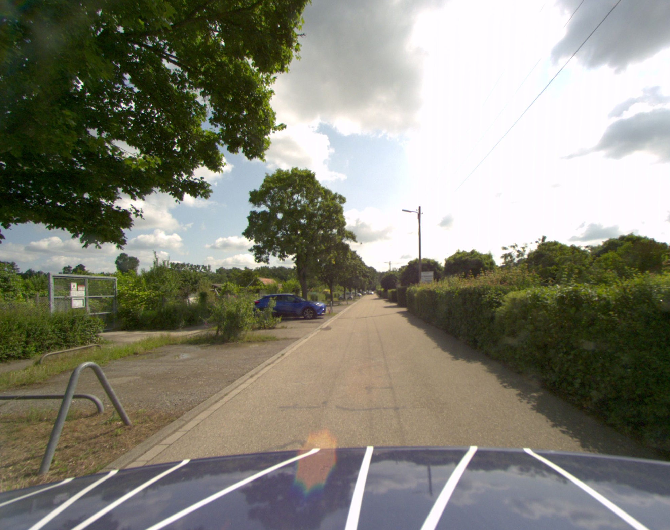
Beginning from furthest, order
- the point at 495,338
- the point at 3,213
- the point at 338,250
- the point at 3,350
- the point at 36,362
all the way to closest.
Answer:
the point at 338,250 → the point at 3,350 → the point at 36,362 → the point at 495,338 → the point at 3,213

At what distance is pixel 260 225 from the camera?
20.4m

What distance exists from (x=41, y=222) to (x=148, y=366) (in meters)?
4.81

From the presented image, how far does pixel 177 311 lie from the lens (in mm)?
15092

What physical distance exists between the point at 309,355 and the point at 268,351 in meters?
1.64

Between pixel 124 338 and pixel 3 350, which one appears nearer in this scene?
pixel 3 350

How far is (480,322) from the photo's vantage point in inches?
275

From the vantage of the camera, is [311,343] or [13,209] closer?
[13,209]

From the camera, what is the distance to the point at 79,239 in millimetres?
4409

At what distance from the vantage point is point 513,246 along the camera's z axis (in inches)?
645

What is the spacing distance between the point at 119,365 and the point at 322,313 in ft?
35.4

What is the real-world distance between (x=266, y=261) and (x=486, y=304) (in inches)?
674

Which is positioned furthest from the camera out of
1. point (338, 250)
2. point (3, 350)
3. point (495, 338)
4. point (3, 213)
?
point (338, 250)

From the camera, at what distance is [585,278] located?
42.7 ft

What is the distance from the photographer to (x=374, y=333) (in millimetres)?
11599

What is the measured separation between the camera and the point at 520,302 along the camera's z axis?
5.44 m

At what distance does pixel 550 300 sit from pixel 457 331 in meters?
4.49

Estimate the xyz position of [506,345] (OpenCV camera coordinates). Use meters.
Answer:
(3.49, 1.63, 5.73)

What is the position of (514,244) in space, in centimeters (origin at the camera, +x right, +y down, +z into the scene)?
(1029, -120, 1649)

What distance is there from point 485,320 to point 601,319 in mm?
3590

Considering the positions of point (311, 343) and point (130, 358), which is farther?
point (311, 343)

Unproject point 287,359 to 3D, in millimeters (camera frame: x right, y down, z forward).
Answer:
(-1180, 2420, 7880)

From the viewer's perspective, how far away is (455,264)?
24505mm
